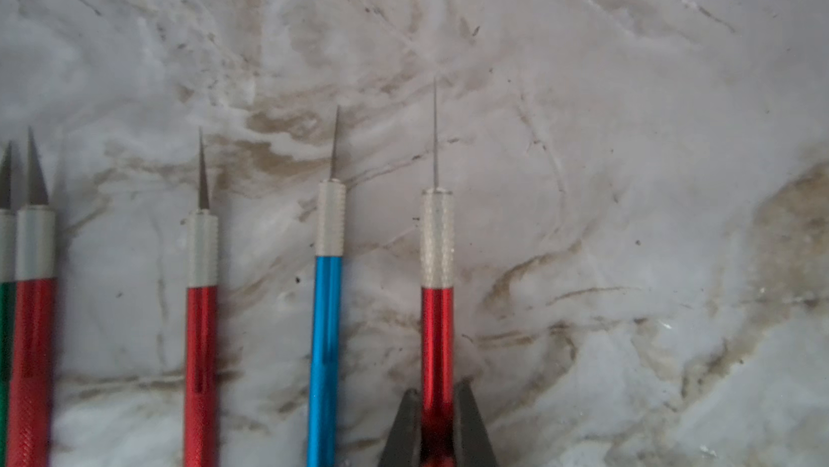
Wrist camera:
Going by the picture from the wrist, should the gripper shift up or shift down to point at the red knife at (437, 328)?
up
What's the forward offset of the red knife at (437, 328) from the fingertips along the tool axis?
0.7 cm
